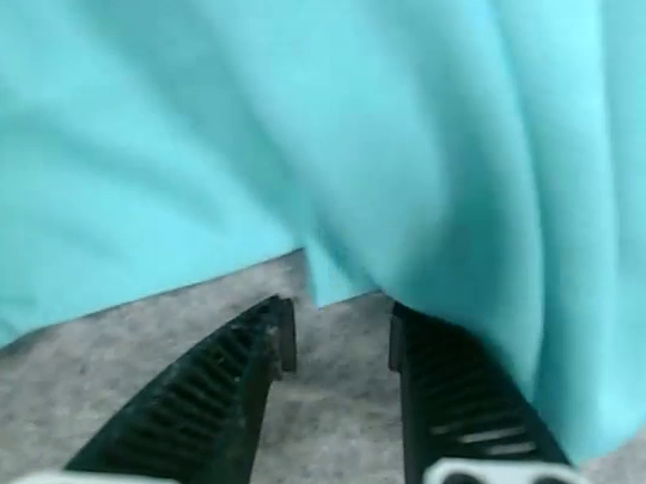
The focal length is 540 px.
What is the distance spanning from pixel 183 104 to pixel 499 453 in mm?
85

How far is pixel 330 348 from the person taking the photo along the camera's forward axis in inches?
5.40

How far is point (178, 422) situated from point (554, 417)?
8.8cm

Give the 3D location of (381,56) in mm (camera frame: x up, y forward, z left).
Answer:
(37, 107, -11)

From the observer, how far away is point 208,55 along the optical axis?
0.342 feet

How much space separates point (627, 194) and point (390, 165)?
0.055 metres

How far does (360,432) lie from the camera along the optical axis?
0.149m

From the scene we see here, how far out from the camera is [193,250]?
0.390 feet

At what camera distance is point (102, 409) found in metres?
0.132

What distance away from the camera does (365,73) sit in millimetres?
108

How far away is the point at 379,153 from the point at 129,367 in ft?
0.252

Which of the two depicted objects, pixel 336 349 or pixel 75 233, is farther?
pixel 336 349

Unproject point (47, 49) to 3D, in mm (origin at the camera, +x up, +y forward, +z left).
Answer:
(35, 99, 50)

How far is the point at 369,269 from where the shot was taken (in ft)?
0.402

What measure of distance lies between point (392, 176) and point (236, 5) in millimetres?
45

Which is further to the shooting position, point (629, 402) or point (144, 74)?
point (629, 402)

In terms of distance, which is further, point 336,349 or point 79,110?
point 336,349

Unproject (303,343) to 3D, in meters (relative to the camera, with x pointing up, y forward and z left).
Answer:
(-0.025, 0.135, 0.005)

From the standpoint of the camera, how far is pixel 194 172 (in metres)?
0.113

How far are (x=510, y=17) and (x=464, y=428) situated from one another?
7.5 centimetres

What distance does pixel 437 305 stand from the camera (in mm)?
121
